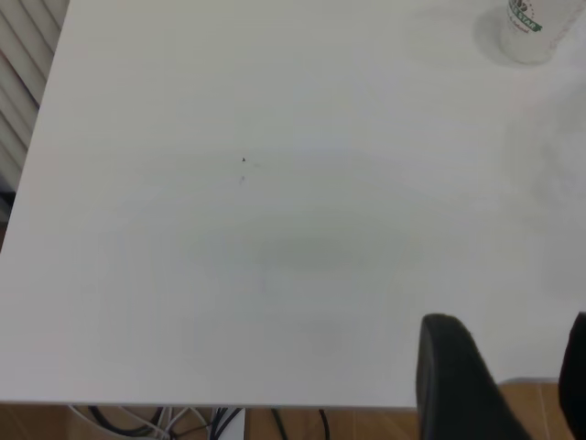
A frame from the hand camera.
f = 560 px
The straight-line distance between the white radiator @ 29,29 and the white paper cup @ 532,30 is 658 mm.
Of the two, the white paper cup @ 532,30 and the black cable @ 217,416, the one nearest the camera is the white paper cup.
